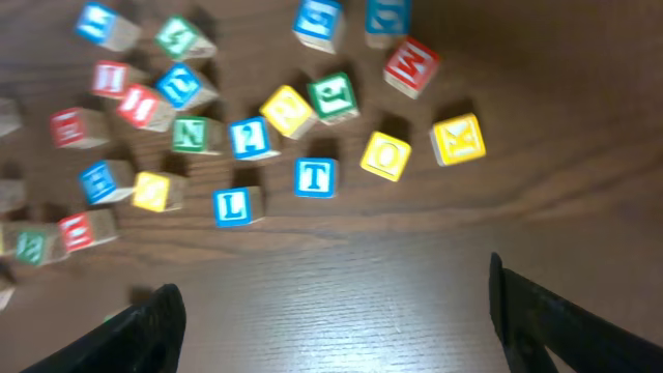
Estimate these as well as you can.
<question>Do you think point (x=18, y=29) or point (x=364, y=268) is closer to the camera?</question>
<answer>point (x=364, y=268)</answer>
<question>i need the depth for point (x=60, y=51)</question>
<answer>339 mm</answer>
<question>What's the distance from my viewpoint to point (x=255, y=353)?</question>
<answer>309 mm</answer>
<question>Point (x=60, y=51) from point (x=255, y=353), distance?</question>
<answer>358 mm</answer>
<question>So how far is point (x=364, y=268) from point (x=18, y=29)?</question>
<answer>428 mm</answer>
